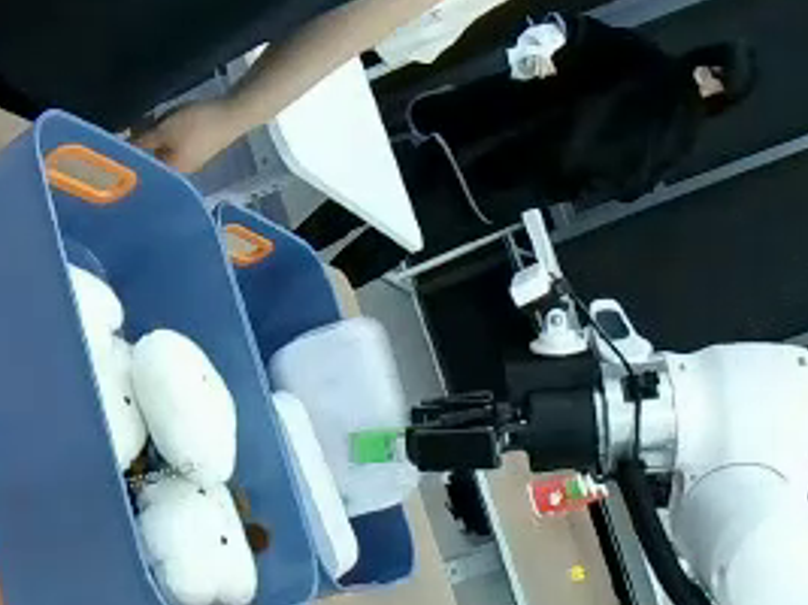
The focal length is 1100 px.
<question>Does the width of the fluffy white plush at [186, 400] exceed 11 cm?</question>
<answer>No.</answer>
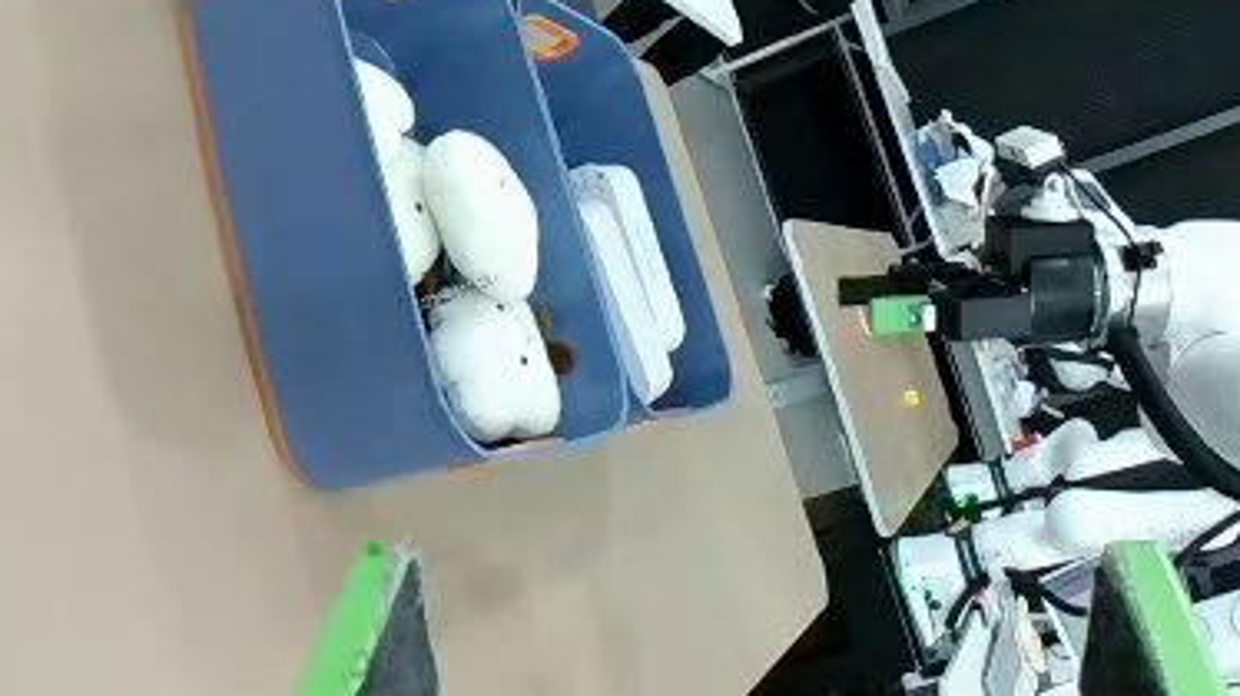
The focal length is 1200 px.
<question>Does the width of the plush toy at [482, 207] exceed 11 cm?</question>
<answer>No.</answer>
